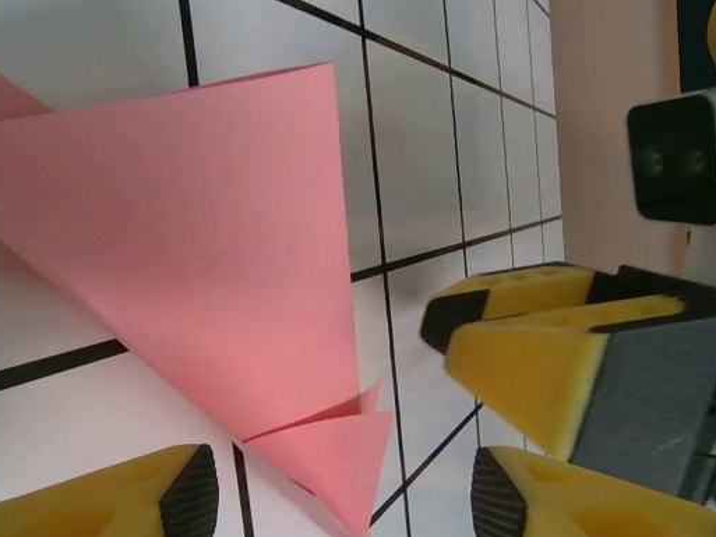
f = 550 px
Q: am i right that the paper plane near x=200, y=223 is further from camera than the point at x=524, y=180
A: no
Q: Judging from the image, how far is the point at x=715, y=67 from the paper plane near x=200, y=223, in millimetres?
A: roughly 620mm
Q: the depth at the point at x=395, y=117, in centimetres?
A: roughly 25.5cm
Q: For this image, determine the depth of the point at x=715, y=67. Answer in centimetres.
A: roughly 56.3cm
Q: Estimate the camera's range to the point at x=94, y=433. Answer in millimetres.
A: roughly 121mm
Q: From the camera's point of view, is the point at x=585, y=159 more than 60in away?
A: no
